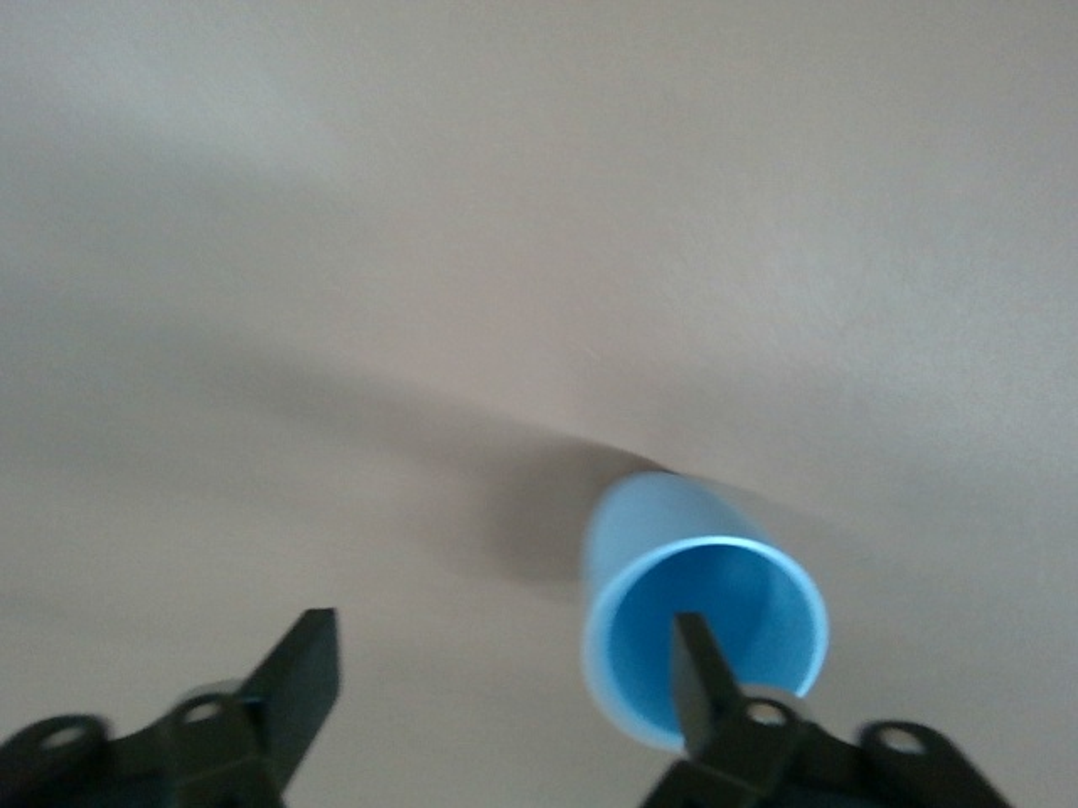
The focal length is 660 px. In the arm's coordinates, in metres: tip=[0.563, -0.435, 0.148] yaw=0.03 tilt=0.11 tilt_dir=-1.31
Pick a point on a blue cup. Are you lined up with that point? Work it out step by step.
Blue cup: at (667, 551)
Going straight down, the gripper lands at: (513, 489)
Offset right in the picture ~ 0.047 m
Offset up in the picture ~ 0.016 m (measured parallel to the ground, though from here the point appears below the landing spot)
Picture right, in the arm's axes = (cos(yaw), sin(yaw)) = (cos(0.03), sin(0.03)) = (1.000, 0.030)
Picture up, in the arm's axes = (-sin(yaw), cos(yaw)) = (-0.030, 1.000)
Move = offset right * picture right + offset up * picture up = 0.047 * (1.000, 0.030) + 0.016 * (-0.030, 1.000) = (0.047, 0.017) m
New position = tip + move = (0.563, -0.435) + (0.047, 0.017) = (0.610, -0.418) m
Length of the move = sqrt(0.047**2 + 0.017**2) = 0.050 m
Lined up (within 0.02 m)? 0.050 >= 0.02, so no
